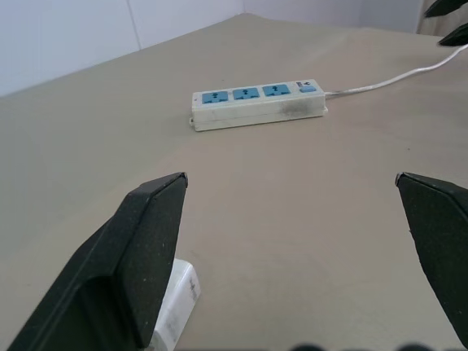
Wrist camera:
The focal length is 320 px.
Question: Can u tell how long the power strip at (259, 107) is
Answer: approximately 16.6 centimetres

Question: what is distance of the power strip at (259, 107) to the camera
Answer: approximately 39.3 centimetres

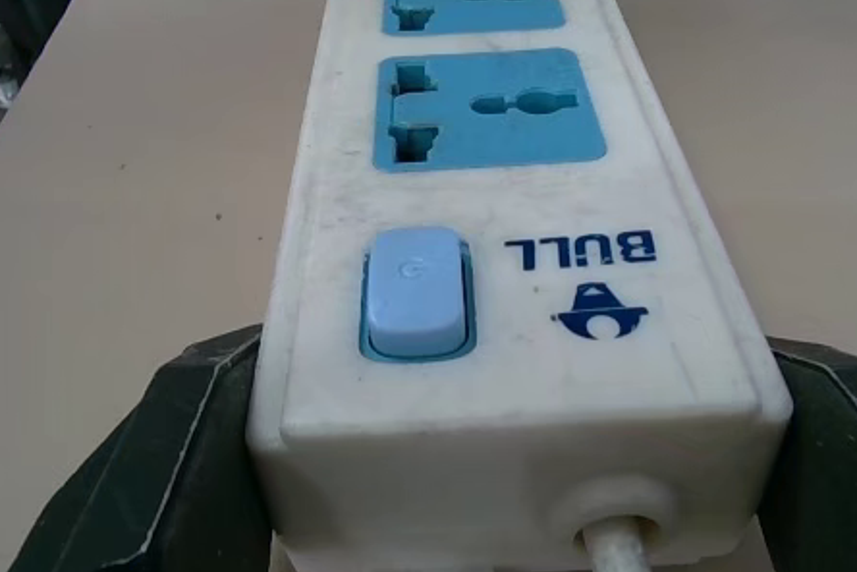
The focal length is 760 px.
Question: what is distance of the blue switch at (417, 292) to the camera
Answer: approximately 8.3 centimetres

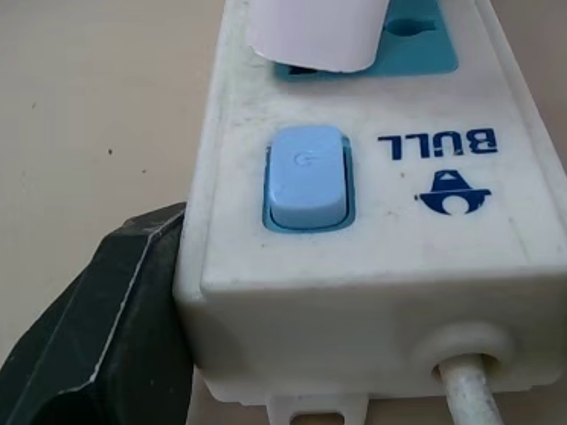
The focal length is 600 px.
Question: what is distance of the blue sockets at (419, 29) to the camera
Answer: approximately 11.7 centimetres

